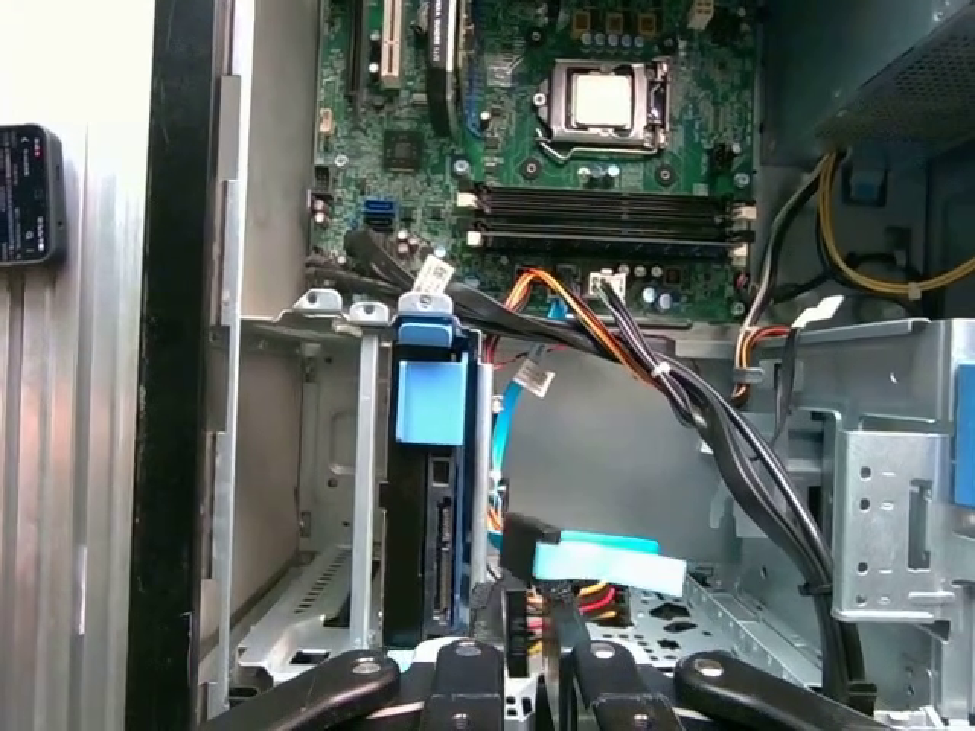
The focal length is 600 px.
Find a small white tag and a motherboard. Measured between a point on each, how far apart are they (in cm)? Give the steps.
Small white tag: at (434, 274), depth: about 26.0 cm
Motherboard: at (570, 137), depth: about 32.9 cm
Gap across the image: about 11.0 cm
Depth gap = 32.9 - 26.0 = 6.9 cm
Total distance = sqrt(gap across the image^2 + depth gap^2) = sqrt(11.0^2 + 6.9^2) = 13.0 cm
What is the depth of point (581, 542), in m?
0.144
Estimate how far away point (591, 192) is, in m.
0.327
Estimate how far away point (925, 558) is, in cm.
19.0
